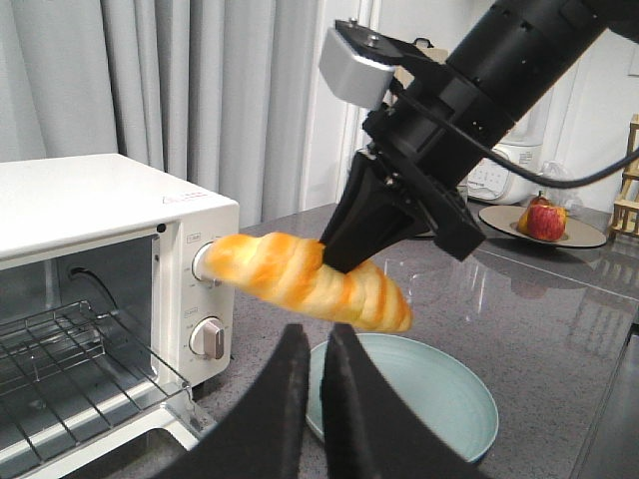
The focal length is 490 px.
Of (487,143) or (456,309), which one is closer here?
(487,143)

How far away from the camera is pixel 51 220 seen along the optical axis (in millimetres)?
344

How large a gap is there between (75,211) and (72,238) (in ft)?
0.150

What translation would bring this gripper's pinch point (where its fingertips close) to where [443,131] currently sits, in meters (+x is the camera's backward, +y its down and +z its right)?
(-0.143, -0.079, 0.065)

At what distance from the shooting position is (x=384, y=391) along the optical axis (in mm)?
84

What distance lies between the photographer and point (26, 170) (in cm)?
44.9

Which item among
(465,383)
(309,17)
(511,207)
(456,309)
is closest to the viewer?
(465,383)

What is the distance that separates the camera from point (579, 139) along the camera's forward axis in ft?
4.292

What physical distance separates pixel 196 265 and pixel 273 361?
1.097ft

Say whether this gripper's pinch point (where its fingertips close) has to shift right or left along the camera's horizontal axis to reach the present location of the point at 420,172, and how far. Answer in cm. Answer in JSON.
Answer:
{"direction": "right", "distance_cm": 5.4}

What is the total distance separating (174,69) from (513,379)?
0.648 meters

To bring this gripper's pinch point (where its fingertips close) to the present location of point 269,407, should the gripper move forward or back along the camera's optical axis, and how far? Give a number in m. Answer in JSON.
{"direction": "back", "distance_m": 0.040}

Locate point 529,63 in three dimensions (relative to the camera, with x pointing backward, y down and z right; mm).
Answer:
(-248, -78, 105)

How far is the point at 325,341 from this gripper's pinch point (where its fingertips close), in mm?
16

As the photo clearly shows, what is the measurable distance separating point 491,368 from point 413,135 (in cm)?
42.1

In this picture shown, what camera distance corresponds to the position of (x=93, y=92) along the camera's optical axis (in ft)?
2.255

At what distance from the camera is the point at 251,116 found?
0.907 meters

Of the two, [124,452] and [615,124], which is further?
[615,124]

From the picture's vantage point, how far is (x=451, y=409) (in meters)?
0.501

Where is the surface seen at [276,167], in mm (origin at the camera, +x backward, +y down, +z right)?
(-1019, -108, -91)

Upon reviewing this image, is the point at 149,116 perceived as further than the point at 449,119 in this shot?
Yes

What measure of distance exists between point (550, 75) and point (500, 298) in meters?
0.576

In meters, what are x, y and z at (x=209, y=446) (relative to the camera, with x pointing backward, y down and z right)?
(-0.066, 0.030, -0.015)

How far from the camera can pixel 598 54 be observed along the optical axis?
1.246 meters

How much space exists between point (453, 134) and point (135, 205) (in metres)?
0.256

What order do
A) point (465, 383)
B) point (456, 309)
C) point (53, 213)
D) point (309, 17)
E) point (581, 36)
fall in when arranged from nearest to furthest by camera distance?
point (581, 36) < point (53, 213) < point (465, 383) < point (456, 309) < point (309, 17)

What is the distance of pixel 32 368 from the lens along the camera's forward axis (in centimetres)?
44.3
